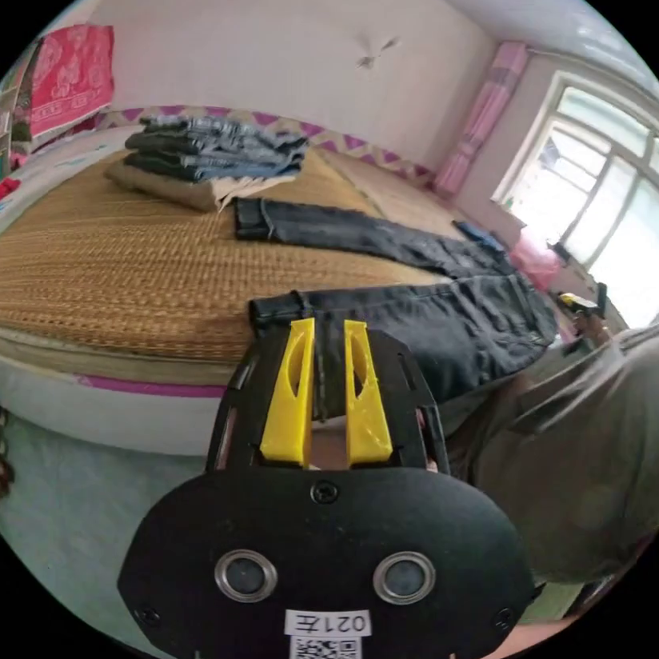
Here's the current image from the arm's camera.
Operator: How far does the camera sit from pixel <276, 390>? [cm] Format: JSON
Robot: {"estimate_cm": 8.2}
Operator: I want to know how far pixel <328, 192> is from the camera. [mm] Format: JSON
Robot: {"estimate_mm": 674}
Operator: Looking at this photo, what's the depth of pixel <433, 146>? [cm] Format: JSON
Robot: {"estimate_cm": 200.1}
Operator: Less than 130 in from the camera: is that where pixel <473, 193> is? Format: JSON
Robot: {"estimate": true}
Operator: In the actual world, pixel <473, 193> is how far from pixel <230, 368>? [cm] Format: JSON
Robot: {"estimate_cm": 292.9}
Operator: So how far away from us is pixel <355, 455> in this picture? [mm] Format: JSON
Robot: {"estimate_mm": 63}
